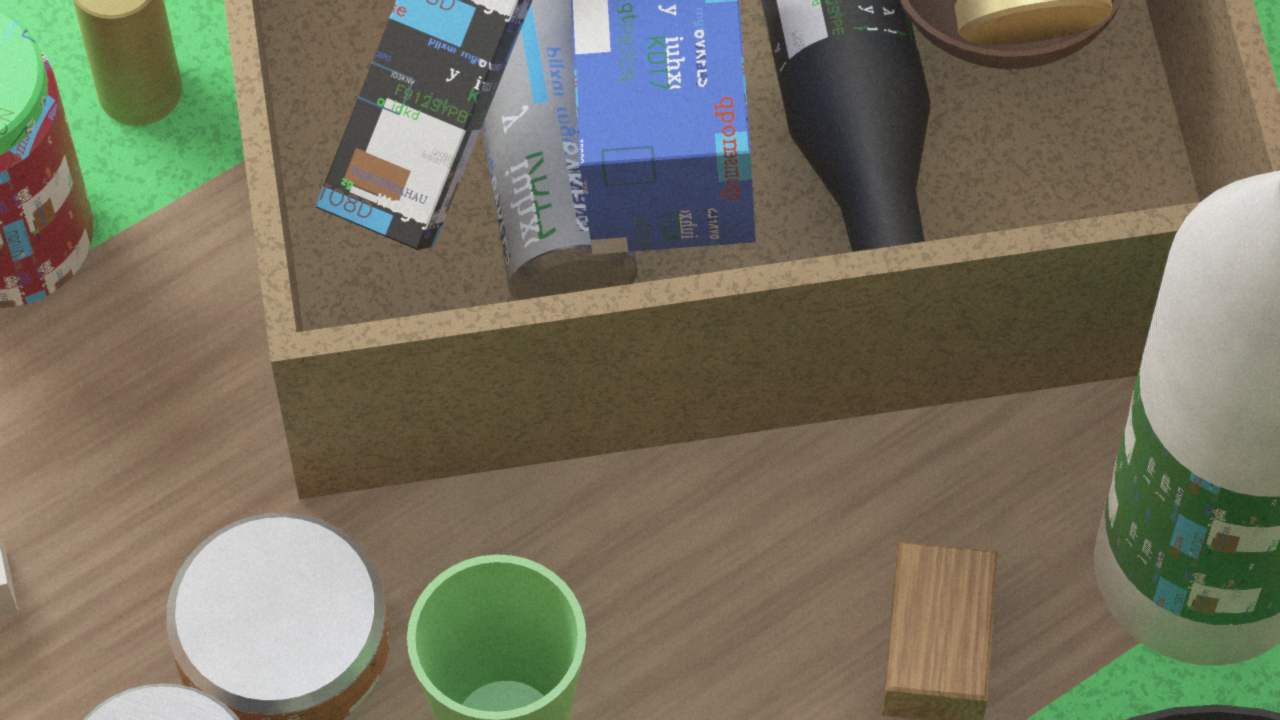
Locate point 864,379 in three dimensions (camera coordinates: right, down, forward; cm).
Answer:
(9.0, 0.8, 145.1)

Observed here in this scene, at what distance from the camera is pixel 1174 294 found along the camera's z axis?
1.238 meters

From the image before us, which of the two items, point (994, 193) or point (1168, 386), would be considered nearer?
point (1168, 386)

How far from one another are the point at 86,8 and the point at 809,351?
32.6cm

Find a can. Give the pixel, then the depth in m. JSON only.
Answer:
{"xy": [280, 619], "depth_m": 1.402}

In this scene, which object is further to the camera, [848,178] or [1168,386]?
[848,178]

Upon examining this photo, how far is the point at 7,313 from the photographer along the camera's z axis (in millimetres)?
1504

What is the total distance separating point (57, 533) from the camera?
4.782 ft

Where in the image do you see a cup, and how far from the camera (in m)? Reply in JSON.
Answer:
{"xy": [497, 641], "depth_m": 1.397}

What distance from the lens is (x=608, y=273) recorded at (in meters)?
1.468

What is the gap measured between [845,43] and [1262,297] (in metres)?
0.327

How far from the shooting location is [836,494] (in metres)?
1.464

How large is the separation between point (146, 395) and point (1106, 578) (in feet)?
1.300

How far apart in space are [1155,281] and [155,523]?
0.410 meters

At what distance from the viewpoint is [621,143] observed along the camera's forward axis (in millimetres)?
1390

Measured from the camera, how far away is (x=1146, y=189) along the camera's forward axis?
60.08 inches

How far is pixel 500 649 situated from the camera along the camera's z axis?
1402 millimetres

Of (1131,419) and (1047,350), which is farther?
(1047,350)

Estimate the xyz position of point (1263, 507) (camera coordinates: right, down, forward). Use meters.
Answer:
(0.223, 0.053, 1.300)
